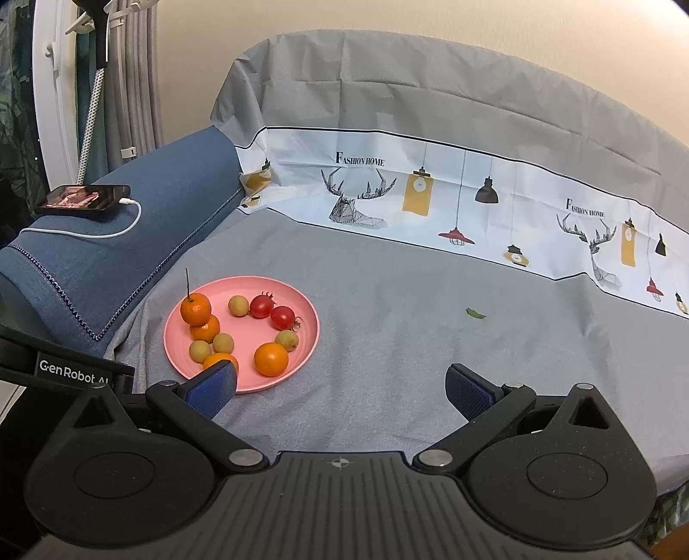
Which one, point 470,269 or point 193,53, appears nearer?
point 470,269

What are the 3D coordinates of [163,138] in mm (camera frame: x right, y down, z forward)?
(-670, -567, 983)

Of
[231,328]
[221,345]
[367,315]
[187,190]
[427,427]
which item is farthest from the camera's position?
[187,190]

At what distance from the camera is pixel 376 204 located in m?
0.726

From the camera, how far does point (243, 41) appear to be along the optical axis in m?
0.747

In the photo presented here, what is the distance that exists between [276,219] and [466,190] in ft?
1.478

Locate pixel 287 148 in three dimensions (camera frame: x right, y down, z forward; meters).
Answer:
(-0.132, -0.344, 0.733)

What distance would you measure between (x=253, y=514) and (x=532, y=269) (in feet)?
2.266

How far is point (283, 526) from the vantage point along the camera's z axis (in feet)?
0.129

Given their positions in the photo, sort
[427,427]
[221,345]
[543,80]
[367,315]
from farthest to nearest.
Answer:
[543,80], [367,315], [221,345], [427,427]

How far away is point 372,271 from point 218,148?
43.1cm

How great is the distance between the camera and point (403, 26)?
0.653 metres

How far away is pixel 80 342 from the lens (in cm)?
28.4

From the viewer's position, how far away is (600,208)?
25.09 inches

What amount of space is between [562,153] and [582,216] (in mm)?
174

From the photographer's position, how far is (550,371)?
38.6cm

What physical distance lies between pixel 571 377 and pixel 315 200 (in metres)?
0.624

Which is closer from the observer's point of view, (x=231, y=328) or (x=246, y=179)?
(x=231, y=328)

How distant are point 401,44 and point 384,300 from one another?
619 millimetres

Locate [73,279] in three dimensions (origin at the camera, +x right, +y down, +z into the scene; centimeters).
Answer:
(-31.4, -1.1, 28.1)

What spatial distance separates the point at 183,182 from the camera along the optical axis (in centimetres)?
49.8

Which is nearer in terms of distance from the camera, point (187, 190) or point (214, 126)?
point (187, 190)

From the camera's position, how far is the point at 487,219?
69.5 cm
